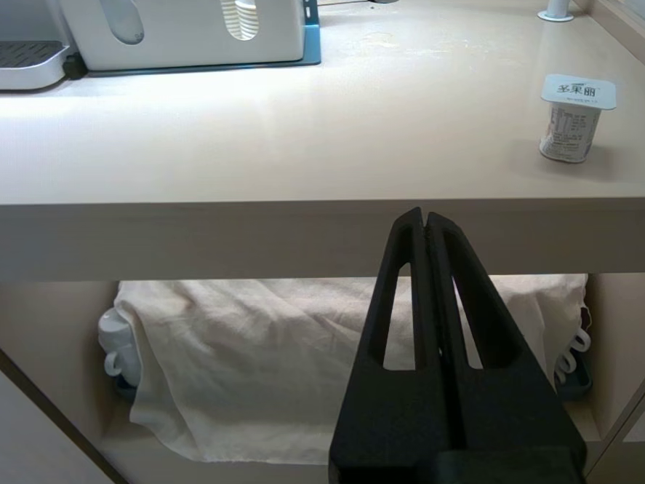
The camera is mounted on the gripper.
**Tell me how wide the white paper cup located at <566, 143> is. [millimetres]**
40 mm

